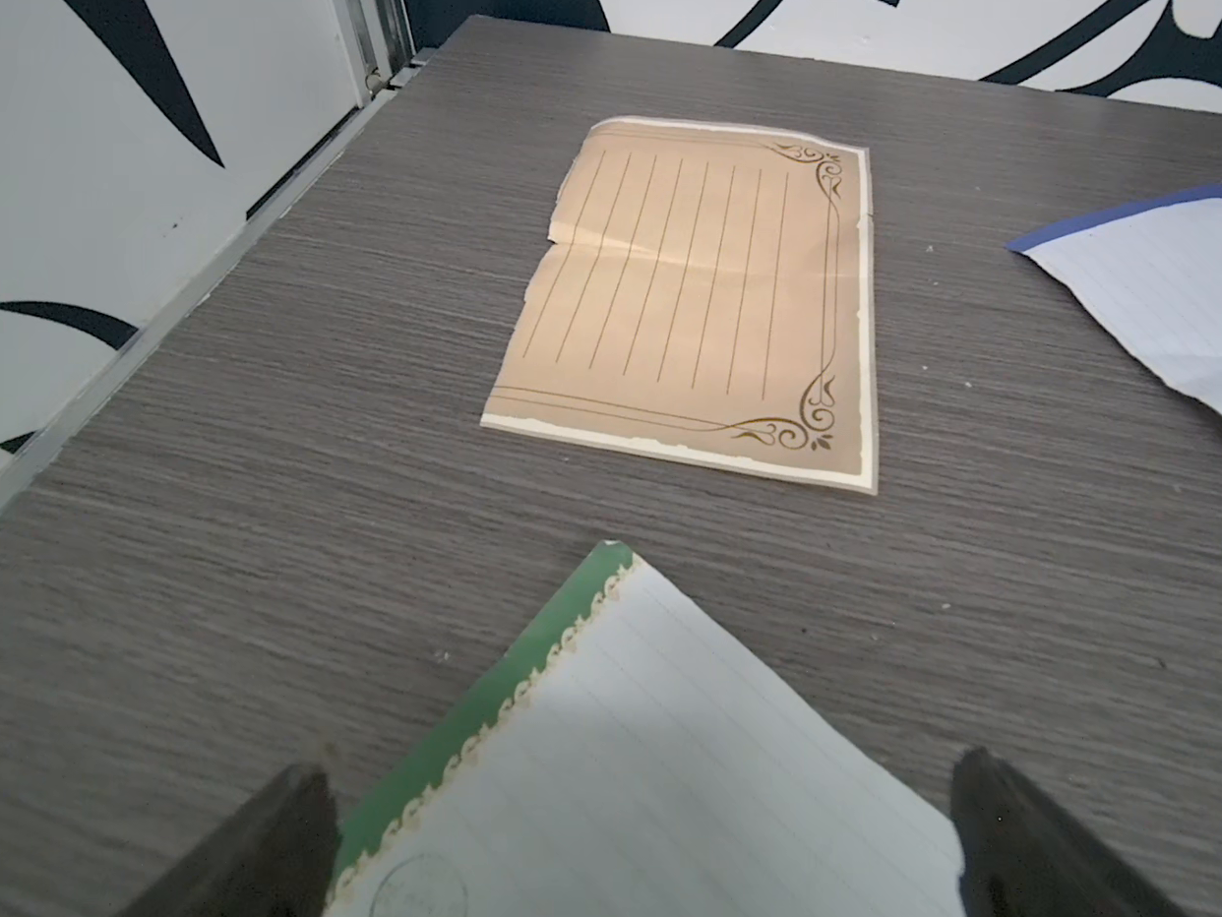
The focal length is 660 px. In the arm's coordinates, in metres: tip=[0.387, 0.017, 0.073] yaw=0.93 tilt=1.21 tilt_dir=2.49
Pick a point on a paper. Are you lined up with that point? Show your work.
Paper: at (692, 337)
Where the gripper would land if it went straight down: (628, 882)
Offset right in the image ≈ 0.022 m
Offset up in the image ≈ 0.154 m
Image right, in the arm's axes = (cos(yaw), sin(yaw)) = (cos(0.93), sin(0.93)) = (0.598, 0.802)
Image up, in the arm's axes = (-sin(yaw), cos(yaw)) = (-0.802, 0.598)
Move = offset right * image right + offset up * image up = 0.022 * (0.598, 0.802) + 0.154 * (-0.802, 0.598) = (-0.110, 0.110) m
Target = tip + move = (0.387, 0.017) + (-0.110, 0.110) = (0.277, 0.127) m
Distance to move = sqrt((-0.110)^2 + 0.110^2) = 0.156 m
Lined up (within 0.02 m)? 0.156 >= 0.02, so no
